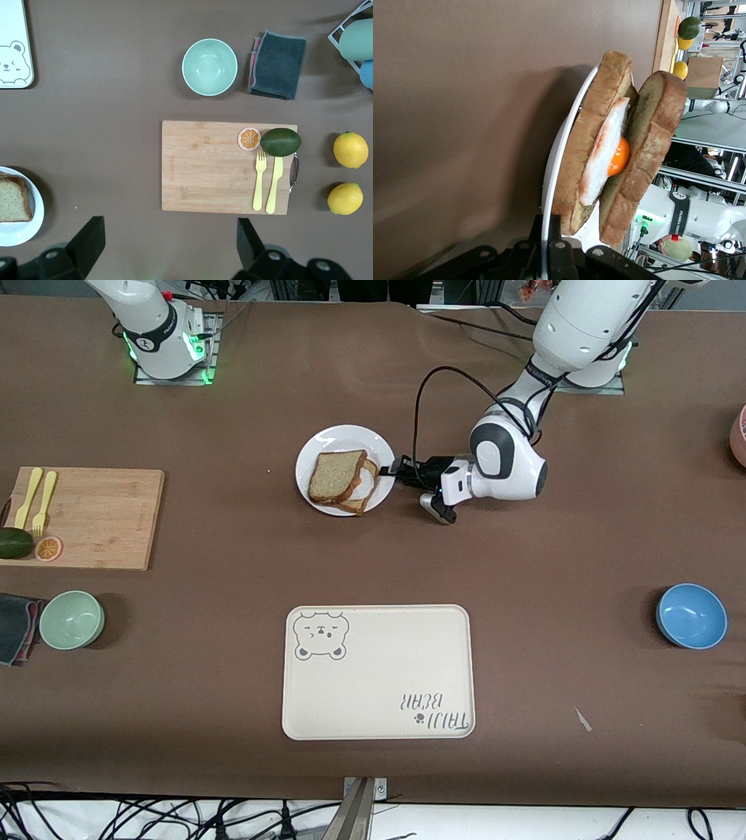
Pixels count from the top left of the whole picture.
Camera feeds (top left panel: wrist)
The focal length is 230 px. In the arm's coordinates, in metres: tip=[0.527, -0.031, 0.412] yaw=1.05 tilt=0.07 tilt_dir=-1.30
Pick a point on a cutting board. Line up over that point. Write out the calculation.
Cutting board: at (227, 166)
Going straight down, the gripper lands at: (189, 139)
Offset right in the picture: about 0.095 m
Offset up in the picture: about -0.070 m
Picture right, in the arm's axes = (cos(yaw), sin(yaw)) = (cos(1.05), sin(1.05)) = (0.498, 0.867)
Picture up, in the arm's axes = (-sin(yaw), cos(yaw)) = (-0.867, 0.498)
Move = offset right * picture right + offset up * picture up = 0.095 * (0.498, 0.867) + (-0.070) * (-0.867, 0.498) = (0.108, 0.048) m
Target = tip + move = (0.527, -0.031) + (0.108, 0.048) = (0.635, 0.017) m
Length of the move = sqrt(0.108^2 + 0.048^2) = 0.118 m
Already lined up (within 0.02 m)? 0.118 >= 0.02, so no
